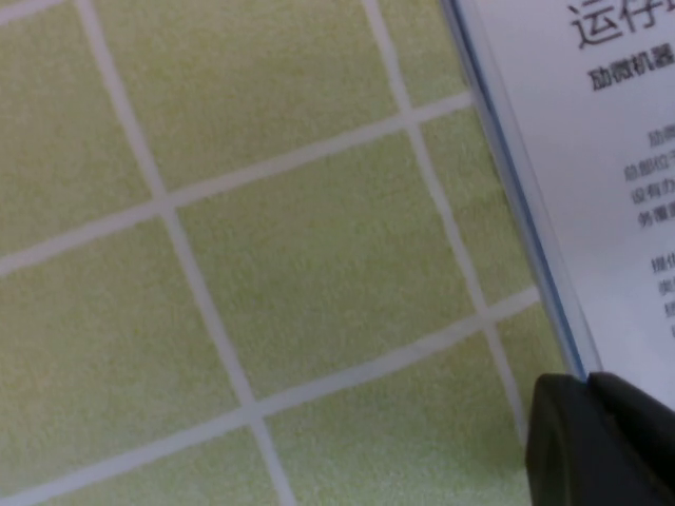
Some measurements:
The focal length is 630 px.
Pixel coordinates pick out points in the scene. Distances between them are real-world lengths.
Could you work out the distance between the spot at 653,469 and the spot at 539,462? 0.025 meters.
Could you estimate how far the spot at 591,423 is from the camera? 0.091 meters.
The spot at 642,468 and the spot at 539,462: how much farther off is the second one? 0.029 meters.
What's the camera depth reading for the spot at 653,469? 0.086 meters.
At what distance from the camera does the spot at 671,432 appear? 0.088 meters.
